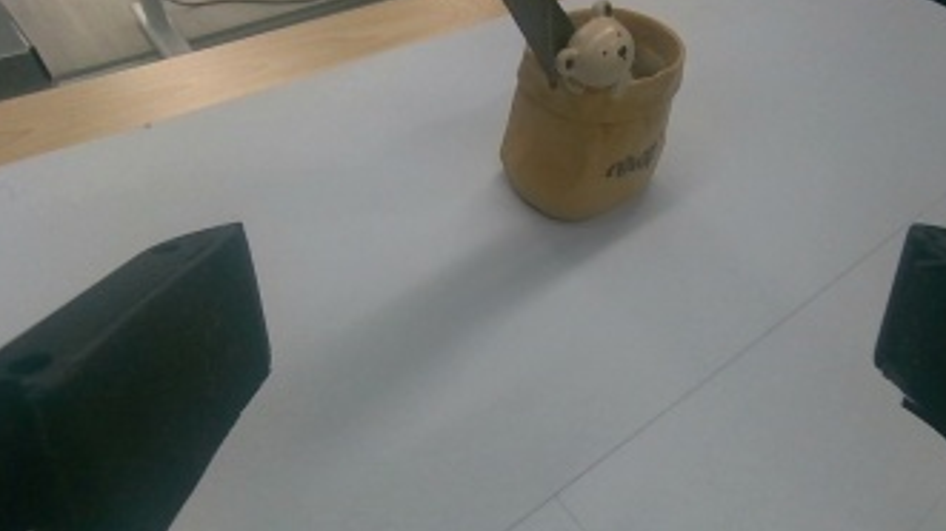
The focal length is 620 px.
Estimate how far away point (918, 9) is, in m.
0.52
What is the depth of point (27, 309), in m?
0.26
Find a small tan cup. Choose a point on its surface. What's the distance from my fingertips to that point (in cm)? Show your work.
Where the fingertips would meet: at (559, 276), depth ≈ 10.8 cm
Small tan cup: at (584, 141), depth ≈ 28.2 cm
Forward = object depth - fingertip depth = 28.2 - 10.8 = 17.4 cm
Right of the fingertips ≈ 1.9 cm
Down from the fingertips ≈ -6.9 cm
Distance = √(forward² + right² + down²) = √(17.4² + 1.9² + (-6.9)²) = 18.8 cm
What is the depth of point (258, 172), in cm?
32.5
